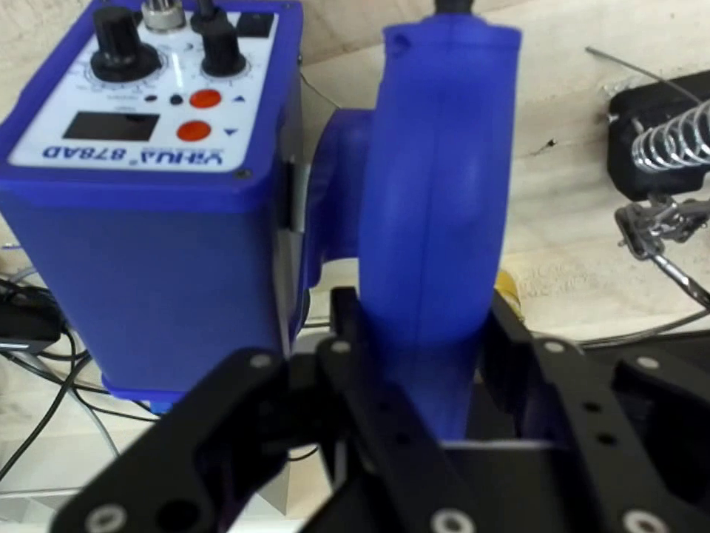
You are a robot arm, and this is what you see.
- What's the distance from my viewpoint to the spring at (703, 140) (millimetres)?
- 229 millimetres
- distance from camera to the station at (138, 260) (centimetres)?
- 19.2 centimetres
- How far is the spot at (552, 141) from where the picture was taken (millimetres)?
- 319 millimetres
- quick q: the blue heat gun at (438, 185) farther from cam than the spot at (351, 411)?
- yes
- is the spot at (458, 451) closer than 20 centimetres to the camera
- yes
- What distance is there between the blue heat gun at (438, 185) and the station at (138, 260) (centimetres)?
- 11.9 centimetres
